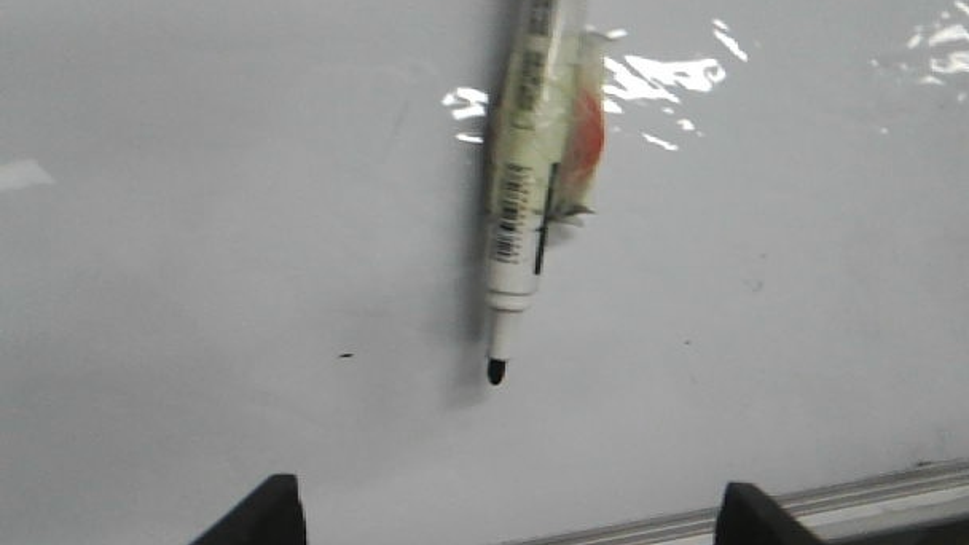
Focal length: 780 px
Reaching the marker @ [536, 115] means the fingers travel 0.3 in right, 2.0 in up and 3.4 in forward.
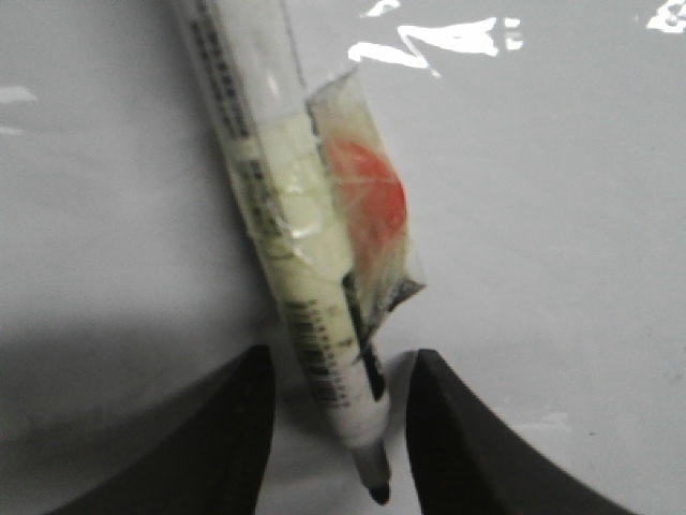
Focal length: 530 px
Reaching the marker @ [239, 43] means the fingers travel 0.6 in left, 2.8 in up and 0.8 in back.
